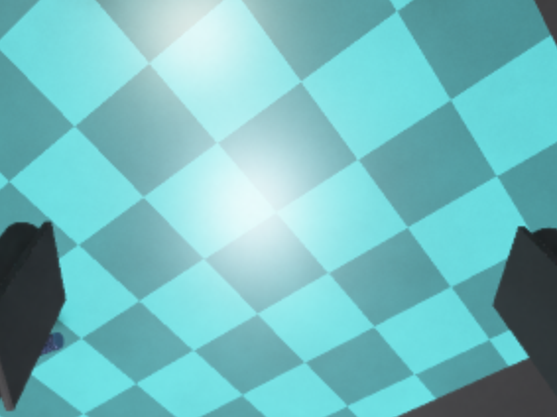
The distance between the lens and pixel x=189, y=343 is 0.23 m.
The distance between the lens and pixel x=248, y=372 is 0.24 m.
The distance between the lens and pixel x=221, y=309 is 0.22 m.
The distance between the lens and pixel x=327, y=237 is 0.21 m.
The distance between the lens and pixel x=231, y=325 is 0.23 m.
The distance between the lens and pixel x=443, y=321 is 0.23 m.
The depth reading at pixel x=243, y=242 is 0.20 m.
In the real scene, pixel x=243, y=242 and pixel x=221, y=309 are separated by 0.04 m, point to point.
